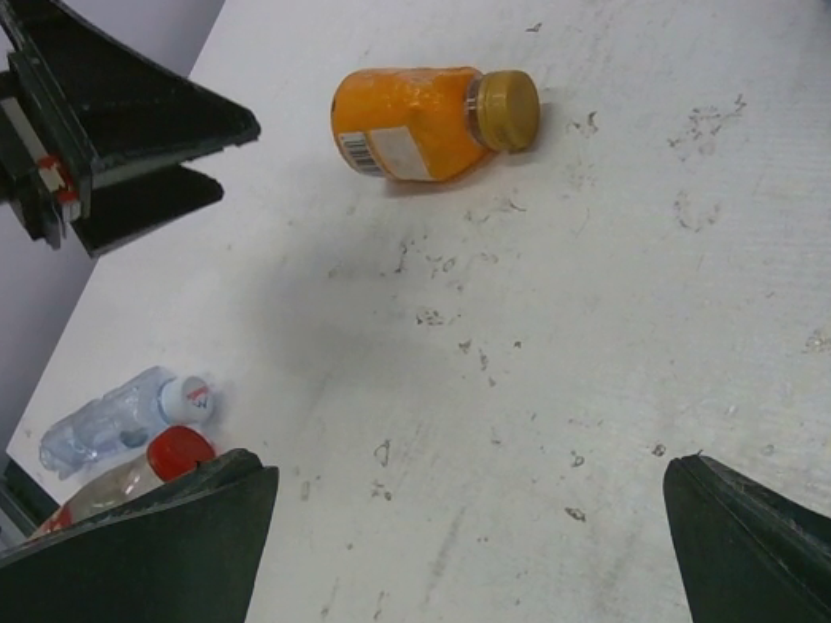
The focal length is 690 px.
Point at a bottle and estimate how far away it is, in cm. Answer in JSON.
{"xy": [423, 119], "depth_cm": 37.5}
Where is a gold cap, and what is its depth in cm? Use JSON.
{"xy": [507, 91], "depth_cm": 35.7}
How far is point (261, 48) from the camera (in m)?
0.629
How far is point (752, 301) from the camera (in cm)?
28.3
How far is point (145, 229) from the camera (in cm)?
38.1
